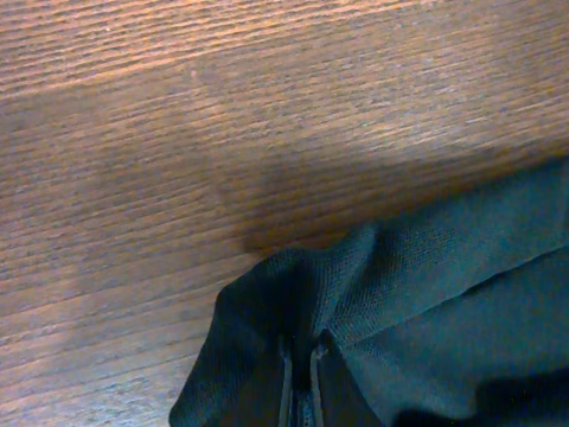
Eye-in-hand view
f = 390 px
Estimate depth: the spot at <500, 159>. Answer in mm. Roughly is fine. around 149 millimeters
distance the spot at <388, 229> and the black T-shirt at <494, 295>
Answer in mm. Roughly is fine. around 55 millimeters
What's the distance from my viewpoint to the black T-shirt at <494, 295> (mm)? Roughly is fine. around 147 millimeters
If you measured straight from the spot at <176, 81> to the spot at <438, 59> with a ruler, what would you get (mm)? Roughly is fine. around 97 millimeters
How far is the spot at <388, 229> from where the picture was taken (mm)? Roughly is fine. around 135 millimeters
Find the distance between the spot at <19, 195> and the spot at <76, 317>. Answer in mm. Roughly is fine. around 46 millimeters
